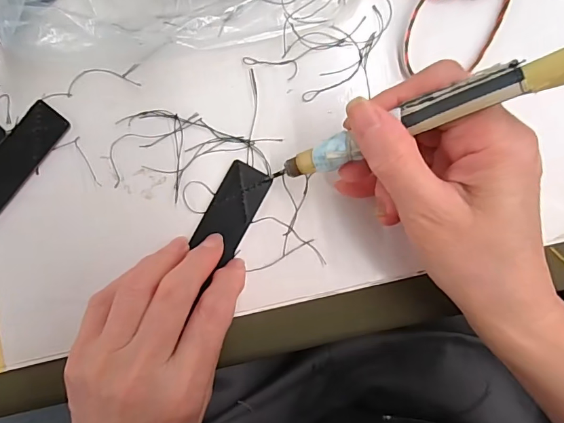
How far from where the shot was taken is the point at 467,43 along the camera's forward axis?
0.819 feet

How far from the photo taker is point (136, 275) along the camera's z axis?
7.47 inches

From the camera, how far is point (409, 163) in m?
0.182

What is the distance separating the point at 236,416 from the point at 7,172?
0.235m

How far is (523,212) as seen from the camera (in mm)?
180

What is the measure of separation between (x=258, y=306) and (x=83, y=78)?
0.541 ft

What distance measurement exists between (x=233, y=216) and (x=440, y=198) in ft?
0.341

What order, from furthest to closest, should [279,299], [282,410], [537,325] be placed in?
[282,410]
[279,299]
[537,325]

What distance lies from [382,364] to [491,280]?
20.5 centimetres

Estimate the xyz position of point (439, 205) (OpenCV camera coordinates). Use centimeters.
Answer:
(6.2, -0.2, 18.1)

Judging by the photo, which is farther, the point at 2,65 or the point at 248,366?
the point at 248,366

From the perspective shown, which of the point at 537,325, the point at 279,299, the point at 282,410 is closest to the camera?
the point at 537,325

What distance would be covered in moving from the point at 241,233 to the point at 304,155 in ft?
0.179

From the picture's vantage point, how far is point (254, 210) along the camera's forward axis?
0.234 metres

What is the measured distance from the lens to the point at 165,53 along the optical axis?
0.784 ft

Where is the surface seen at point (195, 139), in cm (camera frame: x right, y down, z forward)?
(-5.0, -4.1, 23.7)

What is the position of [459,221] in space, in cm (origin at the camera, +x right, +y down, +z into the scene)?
(7.0, 0.4, 18.0)

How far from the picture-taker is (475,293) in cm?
18.7

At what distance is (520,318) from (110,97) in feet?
0.757

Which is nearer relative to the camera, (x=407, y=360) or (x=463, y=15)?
(x=463, y=15)

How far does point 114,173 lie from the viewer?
0.232m

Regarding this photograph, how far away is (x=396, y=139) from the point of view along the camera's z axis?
183 mm

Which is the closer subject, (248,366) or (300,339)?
(300,339)
